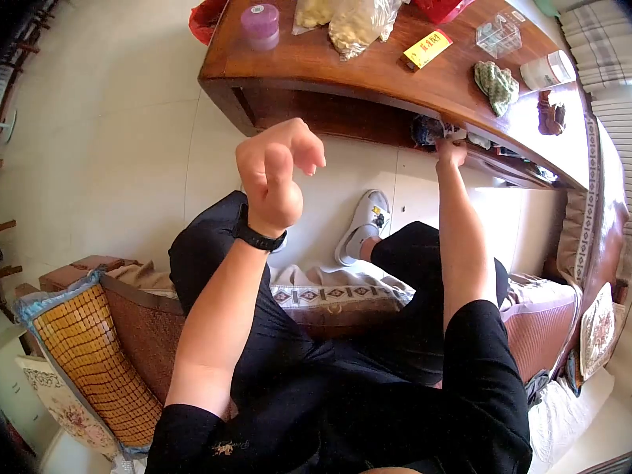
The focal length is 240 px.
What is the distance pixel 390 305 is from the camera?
1.999ft

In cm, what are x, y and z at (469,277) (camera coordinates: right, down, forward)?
(22.6, 6.0, 30.3)

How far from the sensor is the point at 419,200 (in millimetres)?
868

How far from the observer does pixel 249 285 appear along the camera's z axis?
0.275m

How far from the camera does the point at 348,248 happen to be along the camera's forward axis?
0.839 metres

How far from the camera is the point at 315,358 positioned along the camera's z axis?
1.479ft

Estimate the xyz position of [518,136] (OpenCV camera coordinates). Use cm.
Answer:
(50.5, -25.6, 41.3)

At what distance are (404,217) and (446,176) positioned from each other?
17.32 inches

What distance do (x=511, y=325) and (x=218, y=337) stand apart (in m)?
0.896

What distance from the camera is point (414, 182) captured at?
86.4 cm

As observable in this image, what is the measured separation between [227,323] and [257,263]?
0.302ft

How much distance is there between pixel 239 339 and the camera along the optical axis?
0.304 metres

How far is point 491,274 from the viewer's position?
299mm

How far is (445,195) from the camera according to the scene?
0.444 meters

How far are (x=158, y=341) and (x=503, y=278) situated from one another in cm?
80.2

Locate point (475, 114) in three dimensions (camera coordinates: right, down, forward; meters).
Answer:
(0.344, -0.270, 0.396)
